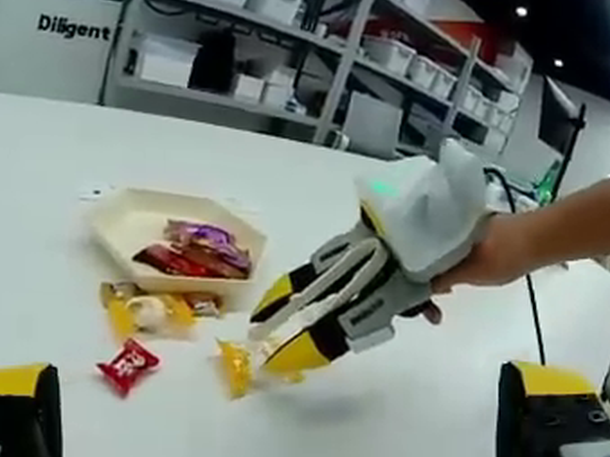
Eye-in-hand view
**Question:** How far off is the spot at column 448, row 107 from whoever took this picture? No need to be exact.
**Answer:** Roughly 363 centimeters.

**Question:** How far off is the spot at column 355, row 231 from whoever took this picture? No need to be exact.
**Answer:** Roughly 30 centimeters.

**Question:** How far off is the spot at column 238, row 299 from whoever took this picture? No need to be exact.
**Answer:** Roughly 40 centimeters.

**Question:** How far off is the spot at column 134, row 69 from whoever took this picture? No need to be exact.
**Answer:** Roughly 203 centimeters.

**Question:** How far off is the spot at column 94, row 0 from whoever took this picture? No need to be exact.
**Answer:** Roughly 195 centimeters.

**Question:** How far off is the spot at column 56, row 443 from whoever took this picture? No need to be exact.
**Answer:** Roughly 7 centimeters.

